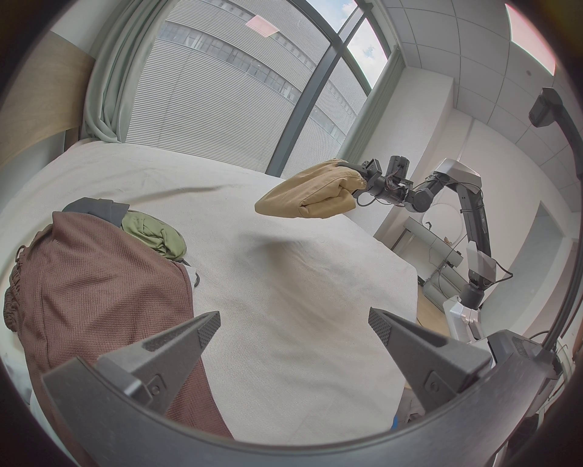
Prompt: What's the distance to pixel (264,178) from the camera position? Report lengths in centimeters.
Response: I'd estimate 118.8 centimeters.

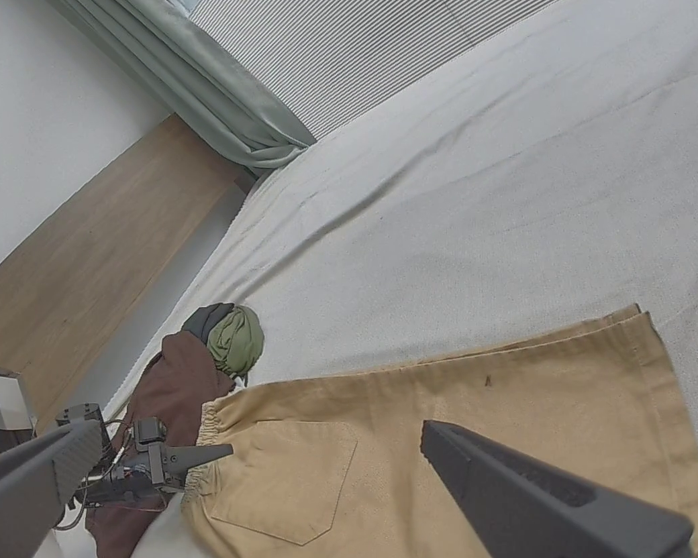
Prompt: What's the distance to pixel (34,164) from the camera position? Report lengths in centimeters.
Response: I'd estimate 77.6 centimeters.

